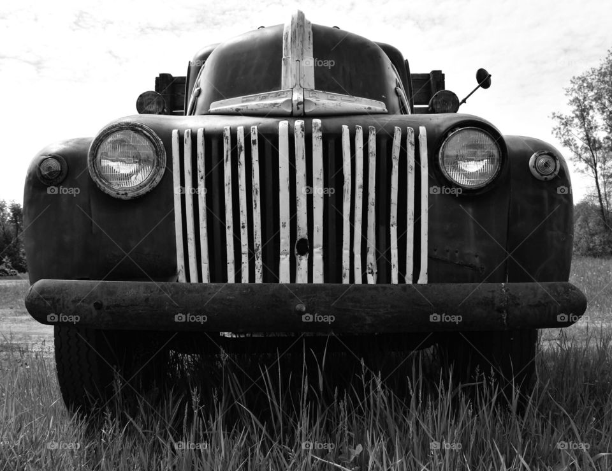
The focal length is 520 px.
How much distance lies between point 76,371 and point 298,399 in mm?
986

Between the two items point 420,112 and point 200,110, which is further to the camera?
point 420,112

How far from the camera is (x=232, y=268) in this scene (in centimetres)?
205

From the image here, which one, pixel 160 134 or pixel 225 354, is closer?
pixel 160 134

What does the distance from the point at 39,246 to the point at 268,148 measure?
1006 millimetres

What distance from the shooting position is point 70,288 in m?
1.86

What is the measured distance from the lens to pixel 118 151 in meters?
2.07

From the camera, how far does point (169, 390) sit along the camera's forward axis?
8.09 feet

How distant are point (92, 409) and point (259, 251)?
981 mm

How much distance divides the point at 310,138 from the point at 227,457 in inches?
47.8

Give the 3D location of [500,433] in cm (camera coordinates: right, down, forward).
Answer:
(71, 73, 191)

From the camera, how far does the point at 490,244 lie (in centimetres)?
211

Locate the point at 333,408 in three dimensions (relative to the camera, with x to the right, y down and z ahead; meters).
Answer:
(0.12, 0.77, 2.30)

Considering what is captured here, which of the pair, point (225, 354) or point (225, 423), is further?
point (225, 354)

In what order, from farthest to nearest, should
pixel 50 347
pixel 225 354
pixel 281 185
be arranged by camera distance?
pixel 50 347 → pixel 225 354 → pixel 281 185

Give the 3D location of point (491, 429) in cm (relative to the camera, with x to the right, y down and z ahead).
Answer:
(70, 73, 195)

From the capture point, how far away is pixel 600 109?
3281 cm

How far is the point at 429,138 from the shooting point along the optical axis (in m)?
2.13

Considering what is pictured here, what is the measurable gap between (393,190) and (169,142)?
93cm

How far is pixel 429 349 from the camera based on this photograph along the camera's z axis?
12.2ft

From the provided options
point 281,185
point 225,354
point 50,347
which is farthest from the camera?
point 50,347

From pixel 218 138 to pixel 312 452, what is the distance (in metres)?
1.25

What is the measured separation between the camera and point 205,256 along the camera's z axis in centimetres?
205
